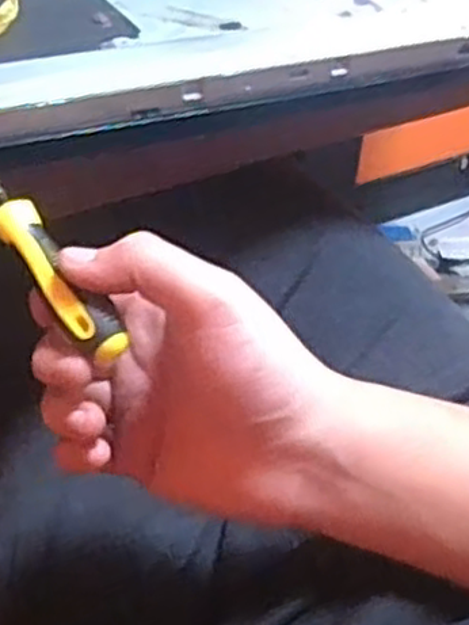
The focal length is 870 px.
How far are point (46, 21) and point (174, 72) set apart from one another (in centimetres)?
9.2

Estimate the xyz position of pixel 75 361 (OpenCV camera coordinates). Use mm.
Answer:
(-58, 18, 322)

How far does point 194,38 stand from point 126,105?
77mm

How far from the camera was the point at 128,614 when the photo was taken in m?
0.412

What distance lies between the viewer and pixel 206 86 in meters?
0.420

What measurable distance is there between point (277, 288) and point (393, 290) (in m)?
0.071

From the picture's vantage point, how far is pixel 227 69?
1.382ft

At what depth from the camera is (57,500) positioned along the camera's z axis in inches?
19.25

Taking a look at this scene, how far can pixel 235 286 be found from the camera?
12.50 inches

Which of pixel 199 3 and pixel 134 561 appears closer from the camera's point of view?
pixel 134 561

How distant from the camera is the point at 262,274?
0.493 m

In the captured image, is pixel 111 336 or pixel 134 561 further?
pixel 134 561

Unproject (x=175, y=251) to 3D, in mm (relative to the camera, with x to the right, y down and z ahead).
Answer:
(-21, -22, 314)

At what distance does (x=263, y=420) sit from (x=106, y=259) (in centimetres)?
8.1

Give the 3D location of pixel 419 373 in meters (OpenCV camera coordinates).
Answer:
(0.104, 0.034, 0.483)

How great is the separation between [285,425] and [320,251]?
209mm

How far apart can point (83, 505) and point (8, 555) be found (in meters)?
0.046

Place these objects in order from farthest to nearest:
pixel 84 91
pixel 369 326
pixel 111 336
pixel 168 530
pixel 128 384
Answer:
pixel 369 326 > pixel 168 530 > pixel 84 91 > pixel 128 384 > pixel 111 336

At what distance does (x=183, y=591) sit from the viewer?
409 mm

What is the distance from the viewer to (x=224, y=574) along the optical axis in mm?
405

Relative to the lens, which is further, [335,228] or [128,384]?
[335,228]

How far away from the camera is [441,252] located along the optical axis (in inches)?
58.90

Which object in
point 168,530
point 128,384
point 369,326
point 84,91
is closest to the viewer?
point 128,384
